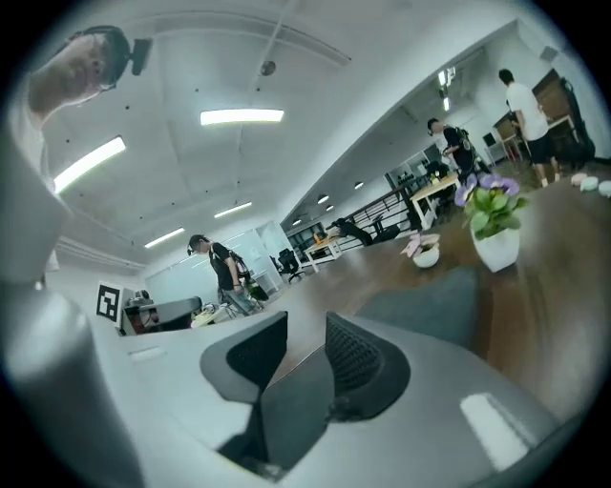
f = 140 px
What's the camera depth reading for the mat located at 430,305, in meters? About 0.19 m.
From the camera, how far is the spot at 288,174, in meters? About 3.97 m.
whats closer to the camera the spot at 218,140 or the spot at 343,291 The spot at 343,291.
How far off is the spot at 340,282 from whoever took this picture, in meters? About 0.54 m.
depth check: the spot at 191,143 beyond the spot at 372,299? Yes.
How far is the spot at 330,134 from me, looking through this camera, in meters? About 2.46 m.
